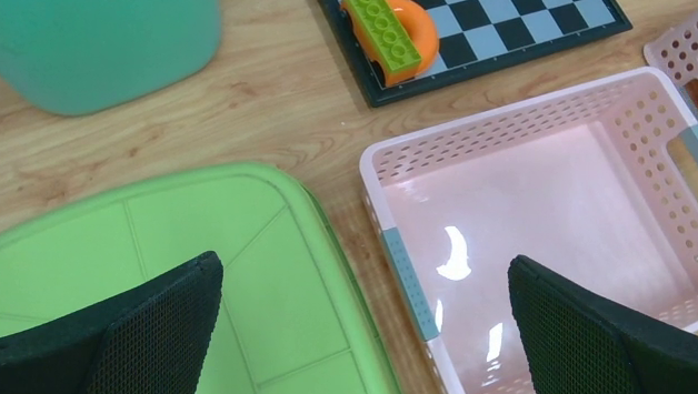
<question>Is the point at (x=530, y=2) at a shallower depth than the point at (x=113, y=192)? Reply YES or NO.</question>
<answer>NO.</answer>
<question>Could you check if the point at (x=65, y=73) is closer to the camera than 20 cm? Reply YES or NO.</question>
<answer>NO.</answer>
<question>How far does the point at (x=559, y=288) lie from the point of view of this shot? Use a full sentence.</question>
<answer>Seen from the camera, the point at (x=559, y=288) lies at a depth of 11.1 cm.</answer>
<question>Which is farther out, the point at (x=354, y=132) or the point at (x=279, y=315)? Use a full sentence.</question>
<answer>Checking the point at (x=354, y=132) against the point at (x=279, y=315), the farther from the camera turns out to be the point at (x=354, y=132).</answer>
<question>Straight-line distance, the point at (x=559, y=288) to the point at (x=65, y=73)? Use a full sentence.</question>
<answer>Measured in 3D, the distance from the point at (x=559, y=288) to the point at (x=65, y=73) is 37.8 cm.</answer>
<question>what is distance of the point at (x=187, y=205) to the camera
Use a full sentence.</question>
<answer>The depth of the point at (x=187, y=205) is 33.1 cm.</answer>
